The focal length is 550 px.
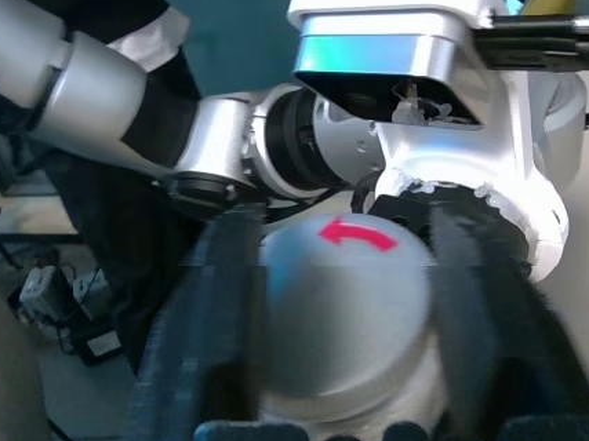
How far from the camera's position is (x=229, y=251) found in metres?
0.106

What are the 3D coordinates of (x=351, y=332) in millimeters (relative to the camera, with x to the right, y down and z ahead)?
(12, 23, 112)

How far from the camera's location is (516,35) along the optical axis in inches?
6.75

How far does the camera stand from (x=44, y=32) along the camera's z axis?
1.043 feet

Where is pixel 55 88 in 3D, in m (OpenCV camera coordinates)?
(-0.143, -0.079, 0.321)

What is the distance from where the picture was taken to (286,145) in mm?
346

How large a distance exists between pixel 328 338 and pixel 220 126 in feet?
0.895

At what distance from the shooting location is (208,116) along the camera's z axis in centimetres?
36.9

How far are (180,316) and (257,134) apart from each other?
10.66 inches

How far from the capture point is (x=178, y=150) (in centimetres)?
37.0

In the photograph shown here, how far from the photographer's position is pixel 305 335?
11.4 cm

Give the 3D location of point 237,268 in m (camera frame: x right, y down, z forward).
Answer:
(-0.011, 0.009, 0.101)

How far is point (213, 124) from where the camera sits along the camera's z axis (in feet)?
1.203

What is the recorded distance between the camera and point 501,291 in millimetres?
98
